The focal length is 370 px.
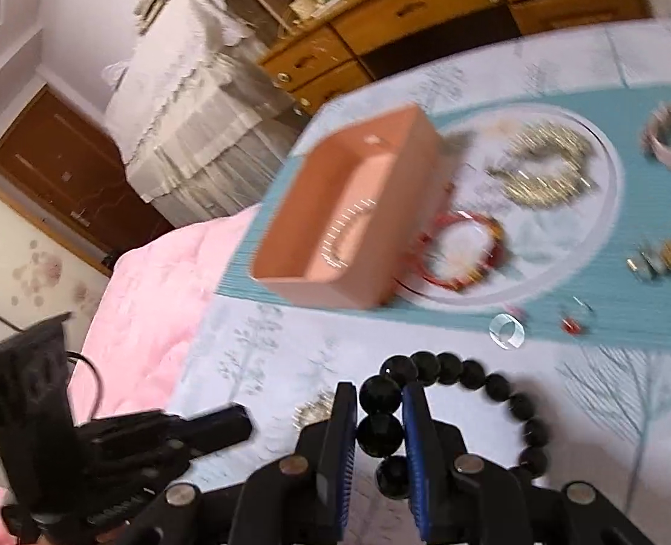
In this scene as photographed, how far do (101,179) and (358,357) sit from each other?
3.613 m

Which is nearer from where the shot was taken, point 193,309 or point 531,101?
point 531,101

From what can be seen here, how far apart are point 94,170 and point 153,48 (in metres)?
2.051

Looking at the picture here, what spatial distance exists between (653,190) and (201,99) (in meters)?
1.526

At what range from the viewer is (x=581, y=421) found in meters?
0.134

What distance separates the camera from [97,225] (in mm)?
2919

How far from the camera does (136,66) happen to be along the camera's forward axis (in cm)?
154.0

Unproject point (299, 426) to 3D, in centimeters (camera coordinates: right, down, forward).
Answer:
(-2.7, 10.9, 24.9)

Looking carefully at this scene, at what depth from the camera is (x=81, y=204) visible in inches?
110.42

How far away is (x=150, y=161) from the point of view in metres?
1.865

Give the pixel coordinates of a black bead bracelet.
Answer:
(504, 394)

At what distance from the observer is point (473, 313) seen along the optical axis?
0.207 metres

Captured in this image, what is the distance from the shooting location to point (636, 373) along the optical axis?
4.95 inches

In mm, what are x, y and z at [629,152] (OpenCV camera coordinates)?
(194, -87, 183)

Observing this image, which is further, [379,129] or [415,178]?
[379,129]

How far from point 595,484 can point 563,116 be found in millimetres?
264

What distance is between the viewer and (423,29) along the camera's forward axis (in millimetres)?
840

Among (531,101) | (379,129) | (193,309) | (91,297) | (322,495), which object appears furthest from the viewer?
(91,297)
